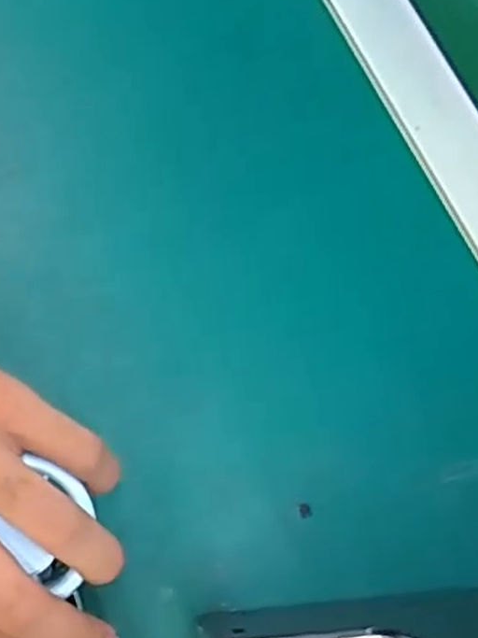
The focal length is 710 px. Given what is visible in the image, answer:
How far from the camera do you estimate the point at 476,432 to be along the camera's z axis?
349 mm

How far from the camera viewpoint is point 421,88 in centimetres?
39.4

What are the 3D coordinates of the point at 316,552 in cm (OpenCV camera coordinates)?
(3.3, 10.5, 31.9)

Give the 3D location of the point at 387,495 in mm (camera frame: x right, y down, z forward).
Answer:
(65, 82, 333)

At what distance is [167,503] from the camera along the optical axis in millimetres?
316

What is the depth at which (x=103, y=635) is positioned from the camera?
0.250m

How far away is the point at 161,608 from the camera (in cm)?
30.0

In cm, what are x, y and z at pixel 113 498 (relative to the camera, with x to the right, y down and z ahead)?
(-5.7, 8.1, 30.9)

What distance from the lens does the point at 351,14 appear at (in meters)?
0.400

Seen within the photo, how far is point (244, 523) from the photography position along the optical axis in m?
0.321

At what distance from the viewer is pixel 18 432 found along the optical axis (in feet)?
0.793

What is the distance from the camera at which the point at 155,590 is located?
302mm
